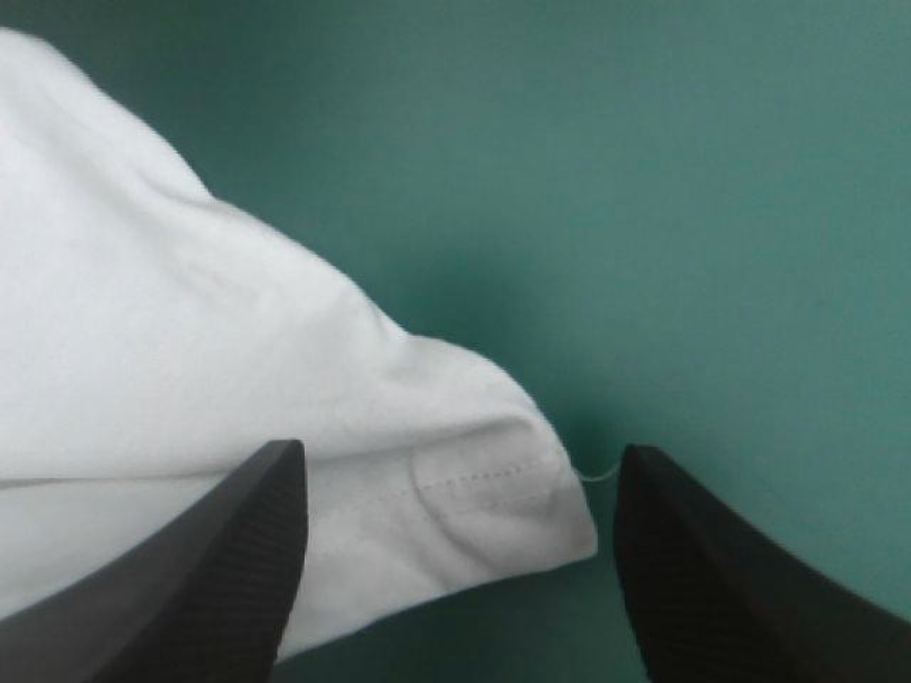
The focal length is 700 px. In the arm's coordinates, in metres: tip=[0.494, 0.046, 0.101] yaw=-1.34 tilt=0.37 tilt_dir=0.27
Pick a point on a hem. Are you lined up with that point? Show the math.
Hem: at (491, 483)
Spot straight below the gripper: (461, 473)
Error right in the picture: about 0.006 m
Error up in the picture: about -0.001 m
Picture right, in the arm's axes = (cos(yaw), sin(yaw)) = (cos(-1.34), sin(-1.34)) = (0.229, -0.973)
Picture up, in the arm's axes = (-sin(yaw), cos(yaw)) = (0.973, 0.229)
Move = error right * picture right + error up * picture up = 0.006 * (0.229, -0.973) + (-0.001) * (0.973, 0.229) = (0.000, -0.006) m
Goal = tip + move = (0.494, 0.046) + (0.000, -0.006) = (0.494, 0.040) m
Length of the move = sqrt(0.000^2 + (-0.006)^2) = 0.006 m
Lined up (within 0.02 m)? 0.006 < 0.02, so yes
